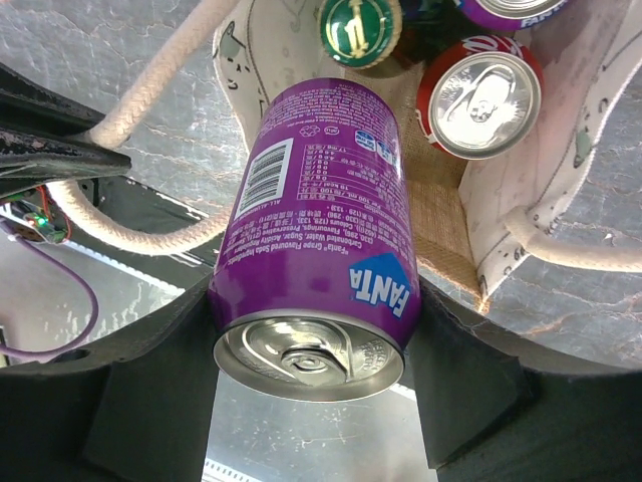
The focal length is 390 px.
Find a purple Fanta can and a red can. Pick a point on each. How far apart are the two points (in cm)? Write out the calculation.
Purple Fanta can: pixel (321, 201), depth ≈ 10.7 cm
Red can: pixel (478, 92), depth ≈ 19.6 cm
Offset across the image ≈ 10.2 cm
Depth offset = 19.6 − 10.7 = 8.9 cm
Distance = √(offset across the image² + depth offset²) = √(10.2² + 8.9²) = 13.5 cm
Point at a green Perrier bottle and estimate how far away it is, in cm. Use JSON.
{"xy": [358, 27], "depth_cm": 12.9}
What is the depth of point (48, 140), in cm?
12.2
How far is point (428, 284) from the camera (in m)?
0.13
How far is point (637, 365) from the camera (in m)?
0.40
